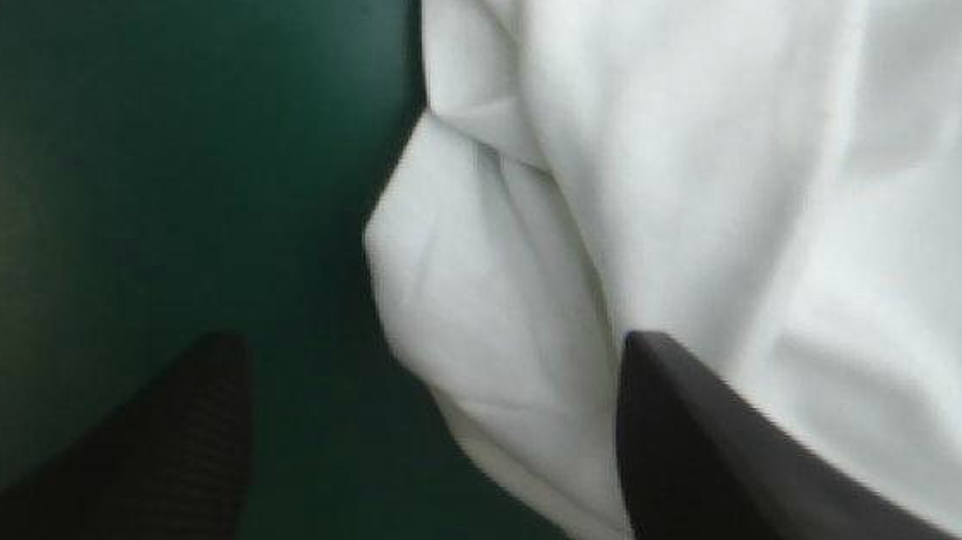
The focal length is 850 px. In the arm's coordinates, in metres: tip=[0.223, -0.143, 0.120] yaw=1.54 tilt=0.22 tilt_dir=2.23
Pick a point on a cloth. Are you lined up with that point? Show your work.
Cloth: pixel (702, 129)
Spot straight below the gripper: (410, 305)
Offset right in the image ≈ 0.046 m
Offset up in the image ≈ 0.032 m
Image right, in the arm's axes = (cos(yaw), sin(yaw)) = (cos(1.54), sin(1.54)) = (0.031, 1.000)
Image up, in the arm's axes = (-sin(yaw), cos(yaw)) = (-1.000, 0.031)
Move = offset right × image right + offset up × image up = 0.046 × (0.031, 1.000) + 0.032 × (-1.000, 0.031) = (-0.031, 0.047) m
Goal = tip + move = (0.223, -0.143) + (-0.031, 0.047) = (0.192, -0.096) m
Length of the move = √((-0.031)² + 0.047²) = 0.056 m
Lined up (within 0.02 m)? 0.056 ≥ 0.02, so no
